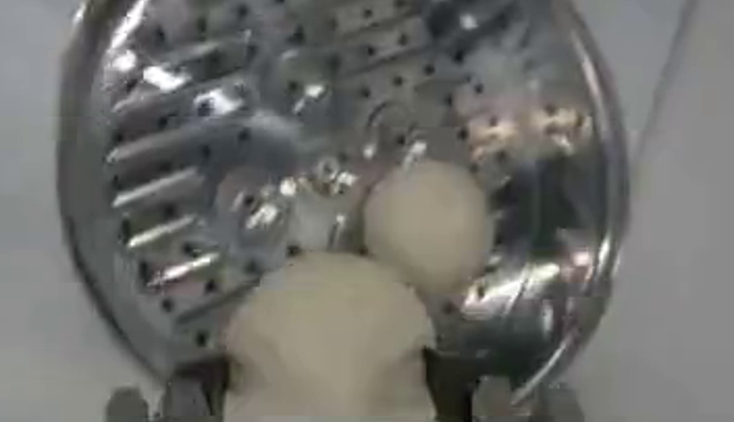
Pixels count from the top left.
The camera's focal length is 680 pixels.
The spot at x=406, y=125: less than 50 centimetres from camera? yes
How far into the scene is the spot at x=21, y=323, counting from the camera in centimetres? 43.8 centimetres
quick q: the spot at x=148, y=354 under 17 centimetres from the cam? no
how far apart the spot at x=406, y=125 and the spot at x=377, y=198
Report lengths in centimetres. 6.8 centimetres
camera to the spot at x=225, y=396 distance pls
Report lengths in centimetres. 20.0 centimetres
Tell me how far into the scene the spot at x=231, y=196 sits, measured from the camera. Report lengths in centimetres. 36.4 centimetres
